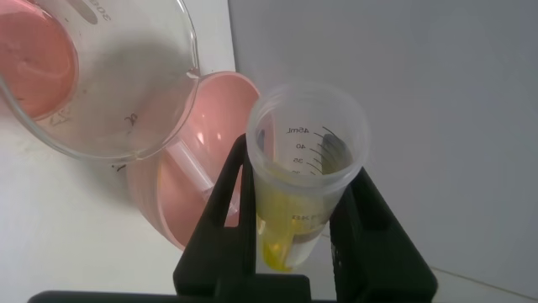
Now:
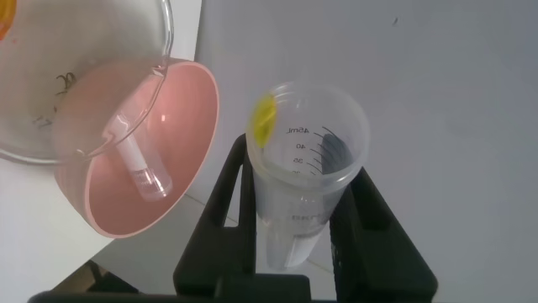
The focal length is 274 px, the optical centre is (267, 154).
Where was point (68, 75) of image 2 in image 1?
[132, 115]
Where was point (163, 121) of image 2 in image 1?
[220, 139]
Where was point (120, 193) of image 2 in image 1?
[194, 213]
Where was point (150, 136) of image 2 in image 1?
[211, 156]
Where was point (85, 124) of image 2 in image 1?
[148, 146]
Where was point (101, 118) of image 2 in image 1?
[159, 135]
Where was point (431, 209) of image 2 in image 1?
out of view
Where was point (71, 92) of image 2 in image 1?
[135, 125]
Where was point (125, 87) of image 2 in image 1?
[175, 105]
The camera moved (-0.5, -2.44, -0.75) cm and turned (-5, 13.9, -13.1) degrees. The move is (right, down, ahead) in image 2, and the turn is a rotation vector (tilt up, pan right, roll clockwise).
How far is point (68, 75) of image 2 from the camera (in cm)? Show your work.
In image 1: (132, 115)
Lens distortion: small
Corrected for the turn = (132, 115) rotated by (5, -13.9, 13.1) degrees = (51, 37)
Shift in y = 37 - 75 = -38 px
Pixels from centre = 37 - 154 = -117 px
Depth = (focal length · move down - pixels from centre · move ahead) / shift = (274 · (-2.44) - (-117) · (-0.75)) / (-38) = (-668.56 - 87.75) / (-38) = -756.31 / (-38) = 19.9 cm
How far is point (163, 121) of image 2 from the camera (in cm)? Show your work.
In image 1: (220, 139)
Lens distortion: small
Corrected for the turn = (220, 139) rotated by (5, -13.9, 13.1) degrees = (155, 94)
Shift in y = 94 - 121 = -27 px
Pixels from centre = 94 - 154 = -60 px
Depth = (focal length · move down - pixels from centre · move ahead) / shift = (274 · (-2.44) - (-60) · (-0.75)) / (-27) = (-668.56 - 45) / (-27) = -713.56 / (-27) = 26.4 cm
